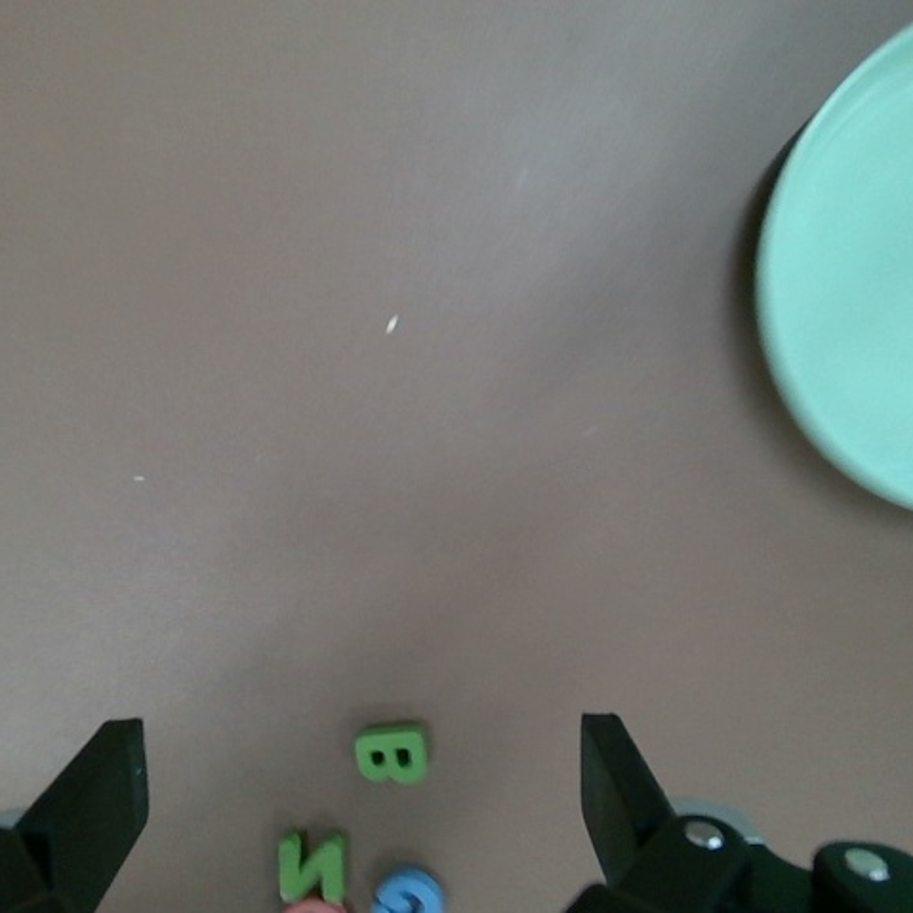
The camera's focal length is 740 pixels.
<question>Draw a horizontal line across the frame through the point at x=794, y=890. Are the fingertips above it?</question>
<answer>Yes</answer>
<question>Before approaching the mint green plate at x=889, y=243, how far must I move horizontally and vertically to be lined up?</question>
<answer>Right by 0.211 metres; up by 0.133 metres</answer>
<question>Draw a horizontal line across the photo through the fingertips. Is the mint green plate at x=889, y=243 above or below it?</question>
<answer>Above</answer>
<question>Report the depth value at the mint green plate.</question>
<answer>0.305 metres</answer>
